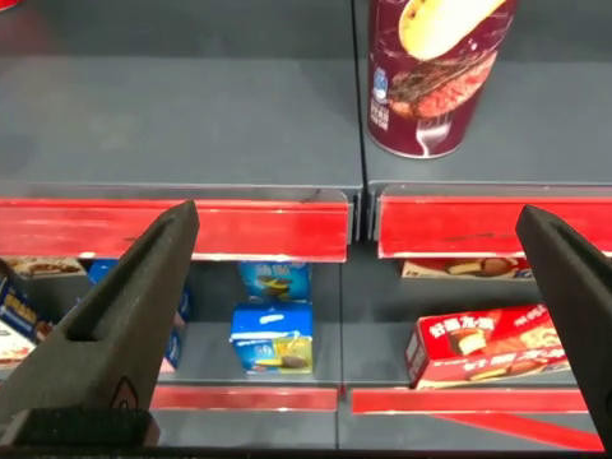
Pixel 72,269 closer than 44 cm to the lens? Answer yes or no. No
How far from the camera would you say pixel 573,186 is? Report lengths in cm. Approximately 24.3 cm.
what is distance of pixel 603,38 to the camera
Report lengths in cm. 33.6 cm or so.
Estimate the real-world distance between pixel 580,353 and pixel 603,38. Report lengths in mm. 365 mm or so.
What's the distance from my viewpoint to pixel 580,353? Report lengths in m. Looks like 0.091 m.
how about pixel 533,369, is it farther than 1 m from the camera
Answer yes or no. No
